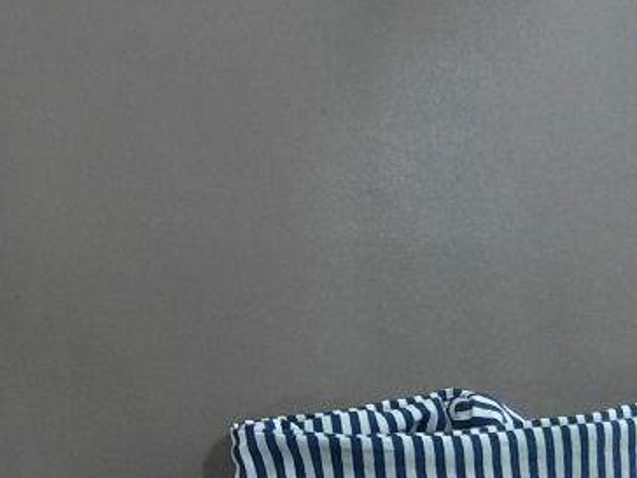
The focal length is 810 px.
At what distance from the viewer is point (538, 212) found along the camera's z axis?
0.33 meters

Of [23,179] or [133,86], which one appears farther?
[133,86]

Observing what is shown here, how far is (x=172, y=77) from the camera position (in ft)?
1.00

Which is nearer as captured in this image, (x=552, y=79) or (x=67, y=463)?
(x=67, y=463)

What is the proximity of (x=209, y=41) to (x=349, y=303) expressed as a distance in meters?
0.12

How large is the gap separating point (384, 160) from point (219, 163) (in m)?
0.06

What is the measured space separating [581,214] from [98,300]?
18.9 centimetres

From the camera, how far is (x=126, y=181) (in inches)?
11.29

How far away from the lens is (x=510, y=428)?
10.86 inches

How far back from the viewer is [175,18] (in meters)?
0.31

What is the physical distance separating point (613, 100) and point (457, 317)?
12.3cm

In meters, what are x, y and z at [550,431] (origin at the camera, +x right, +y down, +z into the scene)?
(0.075, 0.063, 0.276)

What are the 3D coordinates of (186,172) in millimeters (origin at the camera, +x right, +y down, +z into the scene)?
(-48, -24, 294)

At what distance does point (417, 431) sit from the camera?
0.28 metres

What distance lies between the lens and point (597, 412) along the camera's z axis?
1.002 ft

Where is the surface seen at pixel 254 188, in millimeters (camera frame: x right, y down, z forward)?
(-24, -19, 298)

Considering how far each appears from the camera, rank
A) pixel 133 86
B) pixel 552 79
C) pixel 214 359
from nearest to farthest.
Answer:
1. pixel 214 359
2. pixel 133 86
3. pixel 552 79

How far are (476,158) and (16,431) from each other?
0.648 feet

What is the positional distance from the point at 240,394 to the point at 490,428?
8.3 cm

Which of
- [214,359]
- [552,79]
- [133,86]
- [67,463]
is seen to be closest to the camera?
[67,463]

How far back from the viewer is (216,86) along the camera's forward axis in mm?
308

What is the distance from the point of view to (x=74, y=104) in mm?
291

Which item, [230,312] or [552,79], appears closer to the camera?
[230,312]
